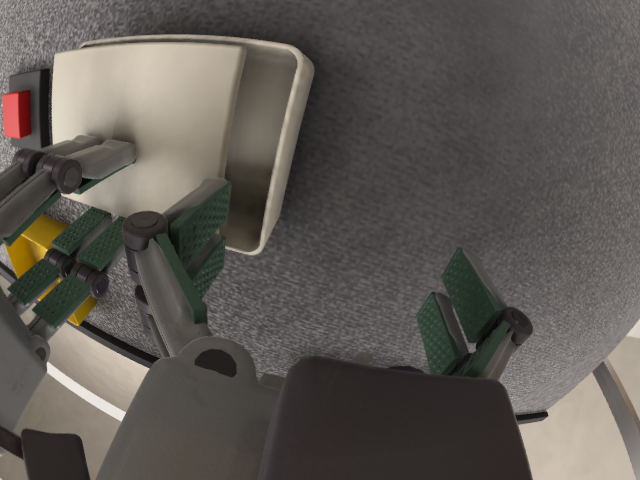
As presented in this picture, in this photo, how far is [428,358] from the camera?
4.79 inches

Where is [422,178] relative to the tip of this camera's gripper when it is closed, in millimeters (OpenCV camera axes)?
(63, -52, 44)

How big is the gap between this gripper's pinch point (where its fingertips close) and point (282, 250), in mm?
93

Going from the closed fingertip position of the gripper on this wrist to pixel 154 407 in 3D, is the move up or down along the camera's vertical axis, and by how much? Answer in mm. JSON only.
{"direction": "down", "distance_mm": 18}

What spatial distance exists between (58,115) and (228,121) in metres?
0.139

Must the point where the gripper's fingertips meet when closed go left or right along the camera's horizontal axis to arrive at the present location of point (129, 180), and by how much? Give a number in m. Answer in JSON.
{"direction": "left", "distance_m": 0.123}

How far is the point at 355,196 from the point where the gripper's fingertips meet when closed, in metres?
0.071

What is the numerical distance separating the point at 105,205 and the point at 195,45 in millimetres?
120

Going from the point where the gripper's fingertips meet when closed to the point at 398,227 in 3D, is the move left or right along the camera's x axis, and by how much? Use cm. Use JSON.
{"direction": "right", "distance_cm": 5.1}

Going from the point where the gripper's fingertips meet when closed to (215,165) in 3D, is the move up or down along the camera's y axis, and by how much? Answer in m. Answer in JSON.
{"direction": "up", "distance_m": 0.046}

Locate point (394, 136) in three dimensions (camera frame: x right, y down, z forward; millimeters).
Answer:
(49, -68, 168)

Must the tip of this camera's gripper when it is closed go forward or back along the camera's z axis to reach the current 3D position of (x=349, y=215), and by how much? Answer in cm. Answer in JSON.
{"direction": "forward", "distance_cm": 6.4}

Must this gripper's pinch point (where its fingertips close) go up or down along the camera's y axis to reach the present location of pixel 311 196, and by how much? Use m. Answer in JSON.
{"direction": "up", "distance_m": 0.040}

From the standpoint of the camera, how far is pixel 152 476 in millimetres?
24

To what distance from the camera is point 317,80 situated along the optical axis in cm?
15.4

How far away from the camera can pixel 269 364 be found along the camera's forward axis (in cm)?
30.6

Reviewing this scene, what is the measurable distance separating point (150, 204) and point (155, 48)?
9.0 cm

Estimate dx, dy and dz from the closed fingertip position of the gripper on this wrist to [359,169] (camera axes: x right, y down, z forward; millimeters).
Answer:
(19, -57, 46)

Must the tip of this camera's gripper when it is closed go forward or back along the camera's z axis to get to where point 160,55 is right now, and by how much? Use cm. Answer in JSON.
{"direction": "back", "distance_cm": 3.6}

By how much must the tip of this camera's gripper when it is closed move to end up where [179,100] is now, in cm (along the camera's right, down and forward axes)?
(-7.7, -7.8, -2.4)
